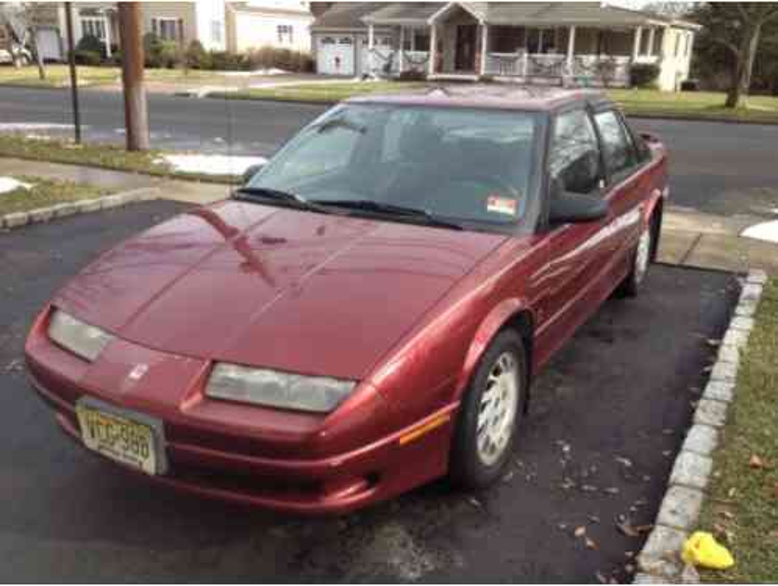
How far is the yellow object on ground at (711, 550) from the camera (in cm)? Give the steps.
Endpoints: (681, 554), (732, 555)
True size ≈ 18.0 cm
Size in pixels = √((732 − 681)² + (555 − 554)²) = 51 px
Focal length ≈ 760 px
Distance = focal length × true size ÷ size in pixels = 760 × 18.0 ÷ 51 = 268.2 cm
